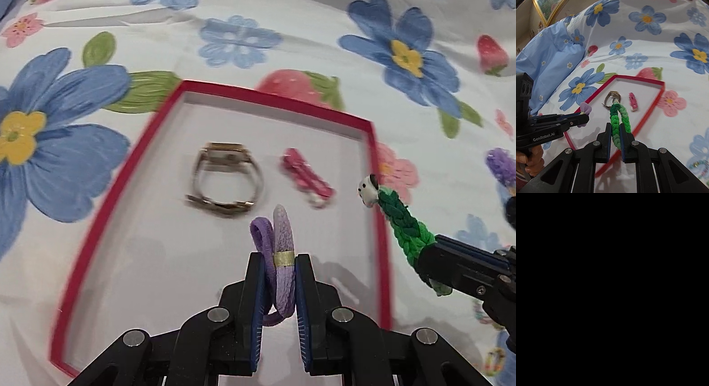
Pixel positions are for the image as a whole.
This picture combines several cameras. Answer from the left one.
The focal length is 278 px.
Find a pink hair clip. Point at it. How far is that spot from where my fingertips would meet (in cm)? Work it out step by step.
Where the fingertips would meet: pixel (278, 264), depth ≈ 13.1 cm
Pink hair clip: pixel (307, 177), depth ≈ 24.4 cm
Ahead = object depth − fingertip depth = 24.4 − 13.1 = 11.3 cm
Right of the fingertips ≈ 2.6 cm
Down from the fingertips ≈ -4.7 cm
Total distance = √(ahead² + right² + down²) = √(11.3² + 2.6² + (-4.7)²) = 12.5 cm
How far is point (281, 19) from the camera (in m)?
0.367
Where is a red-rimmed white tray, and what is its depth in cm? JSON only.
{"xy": [370, 148], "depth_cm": 26.9}
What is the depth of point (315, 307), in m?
0.085
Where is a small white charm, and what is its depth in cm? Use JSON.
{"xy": [367, 188], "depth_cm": 15.3}
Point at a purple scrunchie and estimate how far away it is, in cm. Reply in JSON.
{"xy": [503, 166], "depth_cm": 34.8}
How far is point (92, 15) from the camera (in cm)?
27.9
